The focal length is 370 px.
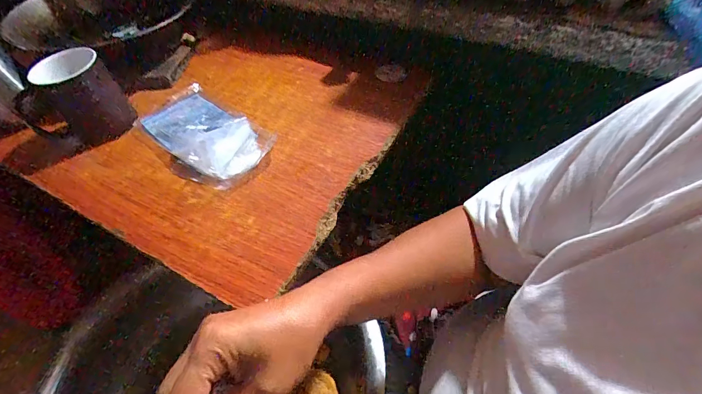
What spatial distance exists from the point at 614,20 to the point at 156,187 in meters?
0.54

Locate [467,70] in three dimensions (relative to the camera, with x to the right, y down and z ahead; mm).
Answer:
(167, -181, 525)

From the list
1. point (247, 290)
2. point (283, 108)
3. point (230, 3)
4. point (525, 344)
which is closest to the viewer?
point (525, 344)

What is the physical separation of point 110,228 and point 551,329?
0.43 metres

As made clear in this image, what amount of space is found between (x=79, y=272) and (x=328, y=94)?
0.67m

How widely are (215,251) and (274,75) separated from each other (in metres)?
0.31

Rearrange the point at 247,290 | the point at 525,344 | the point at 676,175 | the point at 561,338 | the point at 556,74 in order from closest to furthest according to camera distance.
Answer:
the point at 676,175, the point at 561,338, the point at 525,344, the point at 247,290, the point at 556,74

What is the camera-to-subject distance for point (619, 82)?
41.9 centimetres

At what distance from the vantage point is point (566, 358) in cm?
22.6

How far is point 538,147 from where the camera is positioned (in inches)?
18.57

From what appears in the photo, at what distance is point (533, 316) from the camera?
252 mm

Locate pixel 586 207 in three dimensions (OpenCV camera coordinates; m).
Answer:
(0.154, 0.007, 0.240)

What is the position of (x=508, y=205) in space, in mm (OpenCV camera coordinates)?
(137, 8, 319)

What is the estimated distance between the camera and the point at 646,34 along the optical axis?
0.38 m

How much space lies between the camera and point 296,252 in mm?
371

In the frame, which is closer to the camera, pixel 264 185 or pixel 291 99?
pixel 264 185

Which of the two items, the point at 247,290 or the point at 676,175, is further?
the point at 247,290

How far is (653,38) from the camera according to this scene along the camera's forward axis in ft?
1.26

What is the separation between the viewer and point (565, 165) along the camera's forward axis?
26.9 cm

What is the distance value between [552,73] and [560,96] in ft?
0.10

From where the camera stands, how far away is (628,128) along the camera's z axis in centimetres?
22.3

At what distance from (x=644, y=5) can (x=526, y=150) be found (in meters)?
0.18

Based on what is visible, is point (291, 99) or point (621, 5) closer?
point (621, 5)
